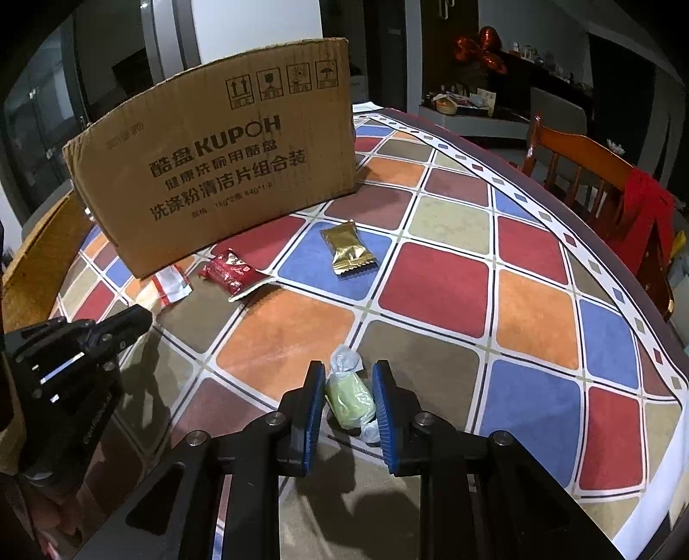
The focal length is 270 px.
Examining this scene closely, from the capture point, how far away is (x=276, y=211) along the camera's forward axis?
219 mm

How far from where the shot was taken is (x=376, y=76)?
238.4cm

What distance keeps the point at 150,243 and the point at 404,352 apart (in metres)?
0.21

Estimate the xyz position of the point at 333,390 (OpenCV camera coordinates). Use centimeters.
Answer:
(-0.6, 4.2, 11.3)

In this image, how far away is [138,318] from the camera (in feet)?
0.45

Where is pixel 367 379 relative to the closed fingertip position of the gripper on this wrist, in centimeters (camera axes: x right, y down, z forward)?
(0.9, 0.6, 0.2)

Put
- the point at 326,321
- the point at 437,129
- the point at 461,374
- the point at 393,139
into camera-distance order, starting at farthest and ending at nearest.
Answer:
the point at 437,129 > the point at 393,139 > the point at 326,321 > the point at 461,374

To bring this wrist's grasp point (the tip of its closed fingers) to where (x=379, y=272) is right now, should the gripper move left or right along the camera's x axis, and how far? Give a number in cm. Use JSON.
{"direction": "right", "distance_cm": 2.0}

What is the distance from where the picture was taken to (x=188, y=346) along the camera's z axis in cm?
15.0

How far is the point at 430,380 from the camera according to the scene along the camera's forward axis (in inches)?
5.08

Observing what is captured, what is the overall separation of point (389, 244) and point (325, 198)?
82 mm

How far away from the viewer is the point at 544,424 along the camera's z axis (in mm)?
103

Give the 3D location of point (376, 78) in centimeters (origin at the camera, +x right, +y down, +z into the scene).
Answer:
(33.7, -264.7, 240.9)

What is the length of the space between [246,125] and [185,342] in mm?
156

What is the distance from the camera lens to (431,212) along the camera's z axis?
8.60 inches

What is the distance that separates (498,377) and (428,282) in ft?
0.25

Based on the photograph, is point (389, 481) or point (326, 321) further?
point (326, 321)

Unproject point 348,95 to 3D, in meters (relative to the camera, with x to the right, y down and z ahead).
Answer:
(0.000, -0.156, 0.163)

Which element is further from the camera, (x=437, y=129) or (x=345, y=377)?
(x=437, y=129)

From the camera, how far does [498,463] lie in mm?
52

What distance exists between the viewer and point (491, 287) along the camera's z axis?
0.534ft

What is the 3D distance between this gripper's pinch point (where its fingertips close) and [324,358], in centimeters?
1.9

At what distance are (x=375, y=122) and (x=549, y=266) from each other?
1.315ft

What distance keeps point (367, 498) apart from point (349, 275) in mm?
134

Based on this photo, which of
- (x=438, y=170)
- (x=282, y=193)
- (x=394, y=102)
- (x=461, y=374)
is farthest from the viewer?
(x=394, y=102)

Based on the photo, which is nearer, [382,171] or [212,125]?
[212,125]

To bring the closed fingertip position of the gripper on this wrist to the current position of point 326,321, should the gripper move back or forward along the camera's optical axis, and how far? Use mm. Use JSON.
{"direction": "forward", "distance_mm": 27}
